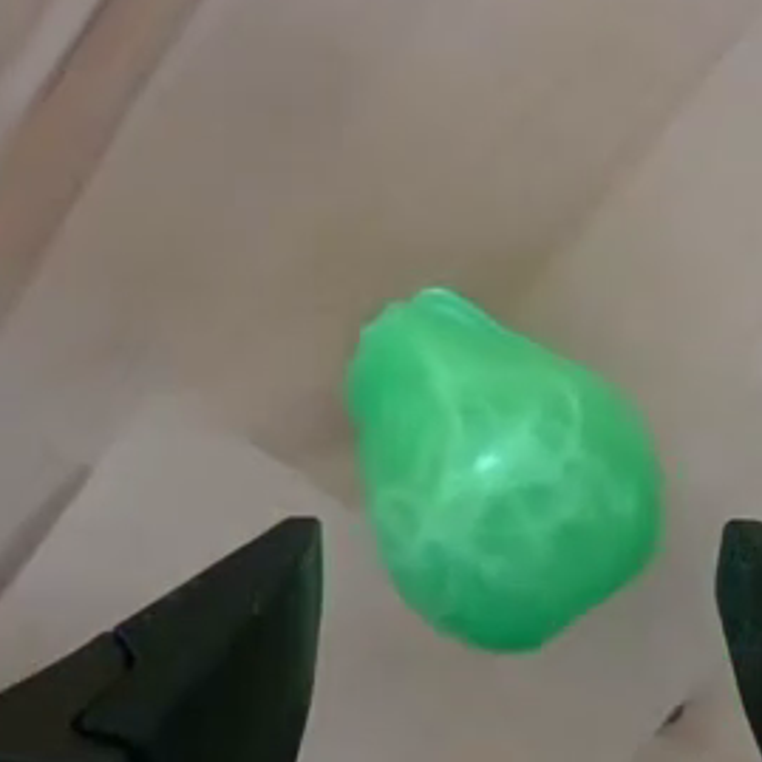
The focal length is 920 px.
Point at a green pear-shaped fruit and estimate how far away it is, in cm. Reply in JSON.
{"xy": [497, 468], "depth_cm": 12.6}
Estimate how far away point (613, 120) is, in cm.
16.7
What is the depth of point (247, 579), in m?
0.086
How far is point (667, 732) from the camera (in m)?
0.211
